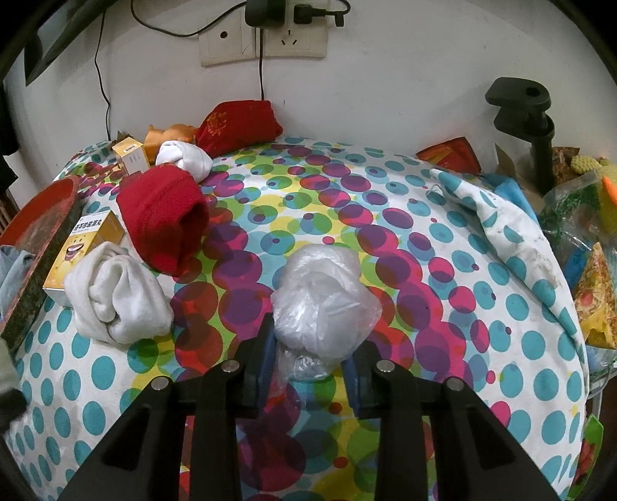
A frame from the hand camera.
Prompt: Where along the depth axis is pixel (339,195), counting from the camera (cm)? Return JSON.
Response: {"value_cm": 20.5}

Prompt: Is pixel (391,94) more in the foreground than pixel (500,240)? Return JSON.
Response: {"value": false}

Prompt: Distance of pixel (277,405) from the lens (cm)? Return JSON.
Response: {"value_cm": 10.0}

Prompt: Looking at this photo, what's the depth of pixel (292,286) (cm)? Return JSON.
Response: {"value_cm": 10.3}

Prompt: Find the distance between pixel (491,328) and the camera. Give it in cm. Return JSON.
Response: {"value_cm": 12.2}

